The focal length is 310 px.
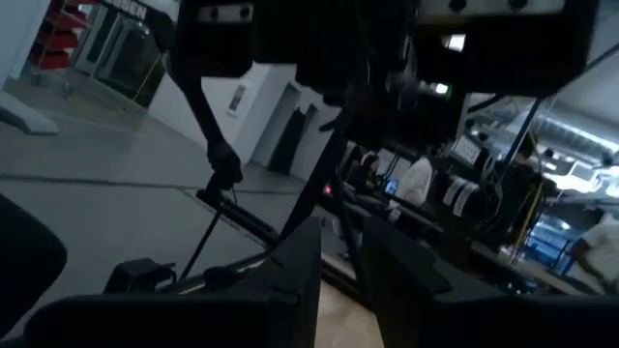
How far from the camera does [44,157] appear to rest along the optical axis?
225.1 centimetres

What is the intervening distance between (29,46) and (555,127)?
5264mm

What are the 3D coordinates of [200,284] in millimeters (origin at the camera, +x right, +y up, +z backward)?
(-156, -152, -435)

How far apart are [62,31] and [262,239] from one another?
4.539 meters

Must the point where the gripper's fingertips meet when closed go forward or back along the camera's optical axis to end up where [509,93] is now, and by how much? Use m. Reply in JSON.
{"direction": "forward", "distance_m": 0.019}

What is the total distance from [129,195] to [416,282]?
2704mm

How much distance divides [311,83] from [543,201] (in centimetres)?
138.5

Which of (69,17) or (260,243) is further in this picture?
(69,17)

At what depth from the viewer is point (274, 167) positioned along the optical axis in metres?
5.953

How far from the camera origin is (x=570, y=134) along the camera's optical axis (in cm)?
385.4

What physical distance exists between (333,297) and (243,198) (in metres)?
3.387

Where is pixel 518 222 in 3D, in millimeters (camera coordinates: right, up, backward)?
(793, -182, -1198)

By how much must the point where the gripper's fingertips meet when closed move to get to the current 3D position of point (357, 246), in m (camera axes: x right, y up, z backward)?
(0.088, -0.139, -0.585)

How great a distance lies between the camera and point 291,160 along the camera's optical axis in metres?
6.046

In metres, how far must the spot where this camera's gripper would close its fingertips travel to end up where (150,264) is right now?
0.323

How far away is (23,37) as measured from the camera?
81.67 inches

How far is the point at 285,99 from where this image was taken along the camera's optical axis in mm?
5859

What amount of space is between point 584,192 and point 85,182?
5.828m

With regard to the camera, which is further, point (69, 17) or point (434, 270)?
point (69, 17)

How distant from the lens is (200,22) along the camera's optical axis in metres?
0.168

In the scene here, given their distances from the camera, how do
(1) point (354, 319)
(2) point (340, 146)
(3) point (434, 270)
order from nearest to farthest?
(3) point (434, 270), (1) point (354, 319), (2) point (340, 146)

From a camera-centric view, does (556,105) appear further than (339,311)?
Yes

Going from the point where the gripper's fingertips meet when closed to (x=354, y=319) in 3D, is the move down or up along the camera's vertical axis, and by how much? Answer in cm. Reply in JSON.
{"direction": "down", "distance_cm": 25.1}

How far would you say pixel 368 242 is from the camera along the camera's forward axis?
0.315ft

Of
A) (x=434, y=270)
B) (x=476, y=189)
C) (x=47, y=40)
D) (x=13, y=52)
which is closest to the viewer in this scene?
(x=434, y=270)

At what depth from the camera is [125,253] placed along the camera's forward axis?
1694 millimetres

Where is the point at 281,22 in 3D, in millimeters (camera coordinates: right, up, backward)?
(-12, 62, -126)
